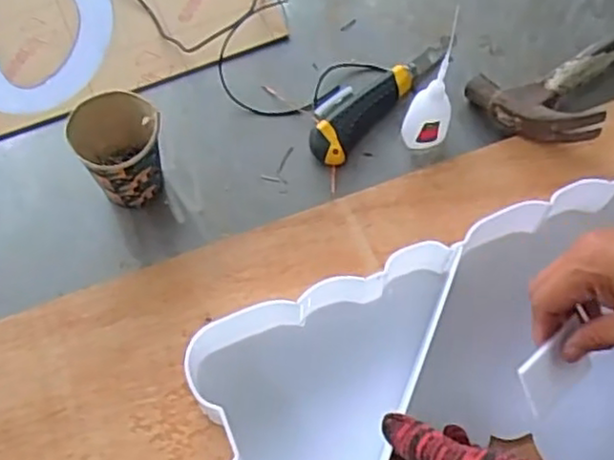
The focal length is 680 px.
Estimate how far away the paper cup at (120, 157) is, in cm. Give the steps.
Endpoints: (118, 90), (118, 206)
Real size ~ 10.4 cm
Size in pixels = 206 - 90 = 116 px
Distance from the camera = focal length * real size / size in pixels = 680 * 10.4 / 116 = 61.0 cm
